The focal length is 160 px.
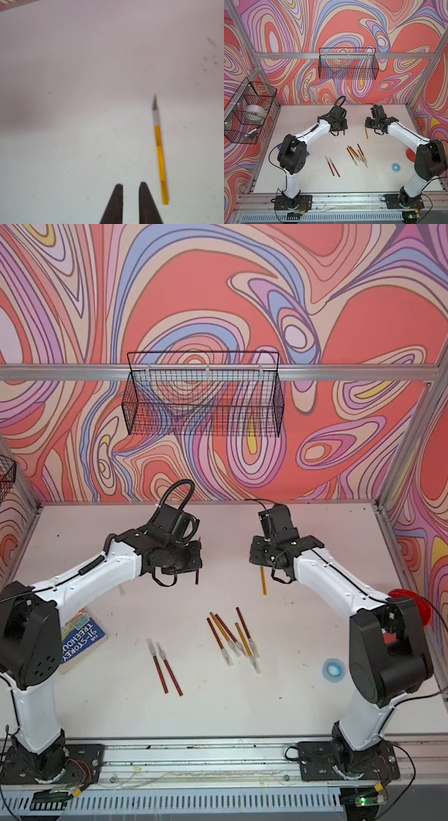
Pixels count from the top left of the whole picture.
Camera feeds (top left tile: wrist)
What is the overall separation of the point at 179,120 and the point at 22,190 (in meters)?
0.275

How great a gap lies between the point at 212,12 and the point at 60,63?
0.886 ft

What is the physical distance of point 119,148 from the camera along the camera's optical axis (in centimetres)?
24.5

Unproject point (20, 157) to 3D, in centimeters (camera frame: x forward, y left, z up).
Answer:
(30.5, 15.5, -7.2)

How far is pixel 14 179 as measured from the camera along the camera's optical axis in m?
0.302

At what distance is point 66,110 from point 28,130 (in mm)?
78

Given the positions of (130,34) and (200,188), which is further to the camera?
(130,34)

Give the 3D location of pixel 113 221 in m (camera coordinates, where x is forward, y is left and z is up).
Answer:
(0.069, -0.001, -0.042)

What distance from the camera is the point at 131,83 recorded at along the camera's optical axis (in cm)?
25.3

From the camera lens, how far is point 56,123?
0.290 metres

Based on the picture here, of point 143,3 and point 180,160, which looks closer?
point 180,160

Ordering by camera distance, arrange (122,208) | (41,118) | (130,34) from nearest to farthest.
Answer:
(122,208)
(130,34)
(41,118)

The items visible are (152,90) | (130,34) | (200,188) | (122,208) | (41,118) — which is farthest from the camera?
(41,118)

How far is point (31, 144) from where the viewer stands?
301mm

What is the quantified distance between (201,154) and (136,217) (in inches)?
4.67

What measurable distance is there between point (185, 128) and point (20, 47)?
0.349 metres

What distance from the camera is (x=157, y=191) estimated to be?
21.8 centimetres

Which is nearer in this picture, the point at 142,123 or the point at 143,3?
the point at 142,123

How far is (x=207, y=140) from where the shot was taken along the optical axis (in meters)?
0.204

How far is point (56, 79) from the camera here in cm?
30.4

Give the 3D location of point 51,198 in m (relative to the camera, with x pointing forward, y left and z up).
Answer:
(0.272, 0.091, -0.125)

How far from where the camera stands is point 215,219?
0.624 ft

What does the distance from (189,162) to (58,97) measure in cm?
23.4
